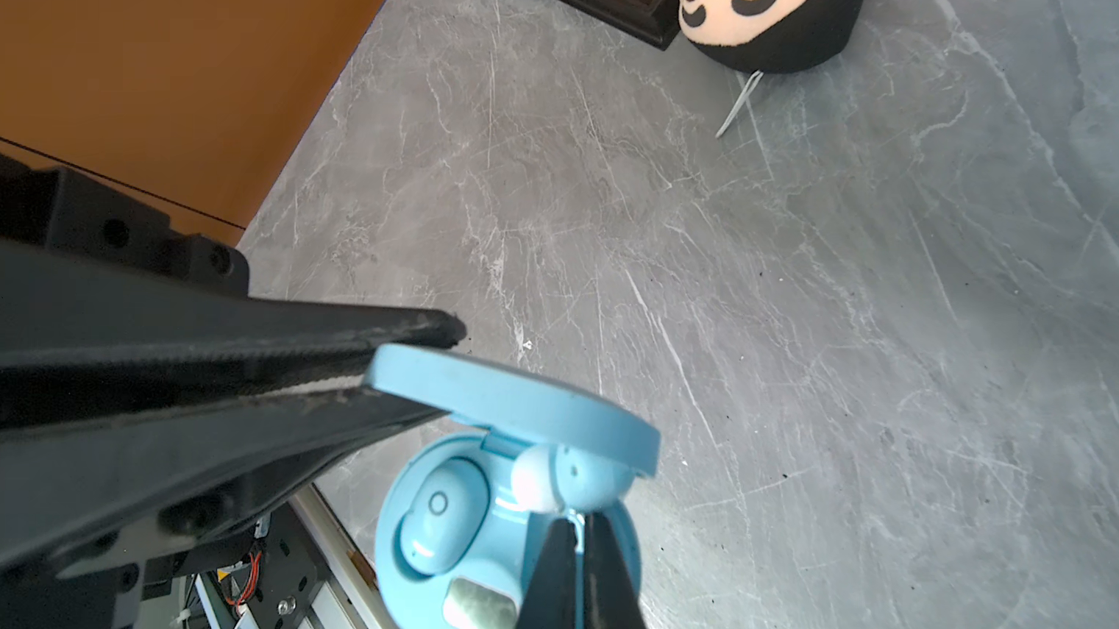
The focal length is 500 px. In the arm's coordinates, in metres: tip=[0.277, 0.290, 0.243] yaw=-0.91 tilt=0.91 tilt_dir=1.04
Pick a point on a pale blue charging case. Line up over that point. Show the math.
Pale blue charging case: at (454, 608)
Where the gripper would land: (739, 481)
Error right in the image ≈ -0.027 m
Error up in the image ≈ -0.012 m
Image right, in the arm's axes = (cos(yaw), sin(yaw)) = (cos(-0.91), sin(-0.91)) = (0.614, -0.790)
Image up, in the arm's axes = (-sin(yaw), cos(yaw)) = (0.790, 0.614)
Move = error right · image right + error up · image up = -0.027 · (0.614, -0.790) + (-0.012) · (0.790, 0.614) = (-0.026, 0.014) m
Target = tip + move = (0.277, 0.290) + (-0.026, 0.014) = (0.251, 0.304) m
Distance to move = √((-0.026)² + 0.014²) = 0.030 m
Lined up already (within 0.02 m)? 0.030 ≥ 0.02, so no
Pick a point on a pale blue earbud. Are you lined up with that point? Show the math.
Pale blue earbud: at (443, 516)
Where the gripper would land: (739, 481)
Error right in the image ≈ -0.026 m
Error up in the image ≈ 0.004 m
Image right, in the arm's axes = (cos(yaw), sin(yaw)) = (cos(-0.91), sin(-0.91)) = (0.614, -0.790)
Image up, in the arm's axes = (-sin(yaw), cos(yaw)) = (0.790, 0.614)
Move = error right · image right + error up · image up = -0.026 · (0.614, -0.790) + 0.004 · (0.790, 0.614) = (-0.013, 0.023) m
Target = tip + move = (0.277, 0.290) + (-0.013, 0.023) = (0.264, 0.313) m
Distance to move = √((-0.013)² + 0.023²) = 0.026 m
Lined up (within 0.02 m)? 0.026 ≥ 0.02, so no
